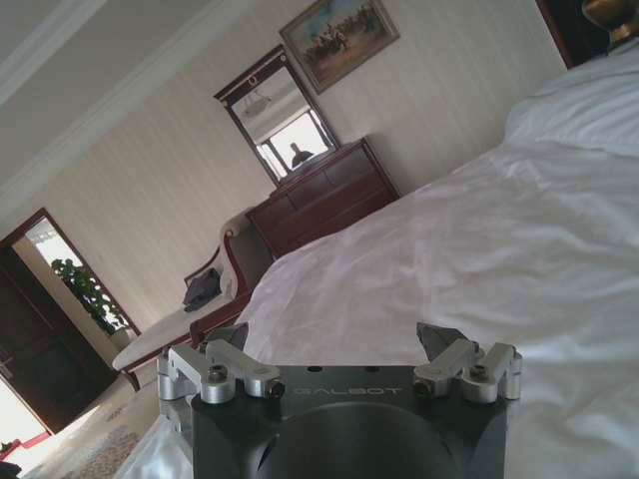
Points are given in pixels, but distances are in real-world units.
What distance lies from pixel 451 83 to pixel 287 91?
1359mm

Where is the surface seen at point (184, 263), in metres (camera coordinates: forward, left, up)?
(4.047, 1.348, -0.211)

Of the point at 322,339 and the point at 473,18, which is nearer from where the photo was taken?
the point at 322,339

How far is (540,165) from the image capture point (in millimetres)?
935

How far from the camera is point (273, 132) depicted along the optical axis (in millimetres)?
3463

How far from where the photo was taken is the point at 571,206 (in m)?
0.686

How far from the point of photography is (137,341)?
12.434ft

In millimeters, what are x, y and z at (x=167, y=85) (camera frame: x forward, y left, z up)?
(3536, 1339, 1442)

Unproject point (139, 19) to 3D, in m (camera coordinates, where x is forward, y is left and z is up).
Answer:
(2.806, 1.269, 1.626)

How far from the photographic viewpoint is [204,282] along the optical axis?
11.374 feet

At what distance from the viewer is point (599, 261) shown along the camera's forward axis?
51.7 centimetres

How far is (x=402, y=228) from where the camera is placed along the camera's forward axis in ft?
3.723

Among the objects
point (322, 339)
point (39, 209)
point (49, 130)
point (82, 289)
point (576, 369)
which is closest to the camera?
point (576, 369)

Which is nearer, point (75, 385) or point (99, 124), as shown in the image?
point (99, 124)

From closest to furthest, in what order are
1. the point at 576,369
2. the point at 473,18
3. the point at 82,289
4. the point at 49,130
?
the point at 576,369
the point at 473,18
the point at 49,130
the point at 82,289

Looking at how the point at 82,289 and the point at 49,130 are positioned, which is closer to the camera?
the point at 49,130

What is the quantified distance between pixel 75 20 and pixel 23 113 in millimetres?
987

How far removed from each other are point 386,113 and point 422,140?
0.381 m

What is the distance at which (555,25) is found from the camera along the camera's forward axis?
9.214ft

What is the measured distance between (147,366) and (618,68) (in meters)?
4.477

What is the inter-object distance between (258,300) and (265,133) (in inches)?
94.07

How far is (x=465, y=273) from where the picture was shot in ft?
2.224

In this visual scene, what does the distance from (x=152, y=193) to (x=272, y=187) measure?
123.5 centimetres
